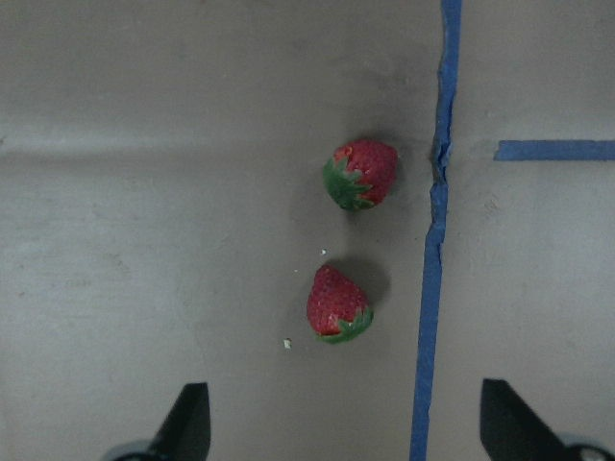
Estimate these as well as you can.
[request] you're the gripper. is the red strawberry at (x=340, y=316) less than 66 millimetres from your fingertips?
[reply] Yes
